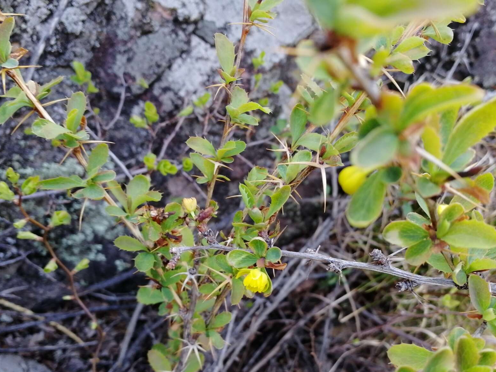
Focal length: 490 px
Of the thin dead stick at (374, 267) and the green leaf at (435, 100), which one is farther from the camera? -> The thin dead stick.
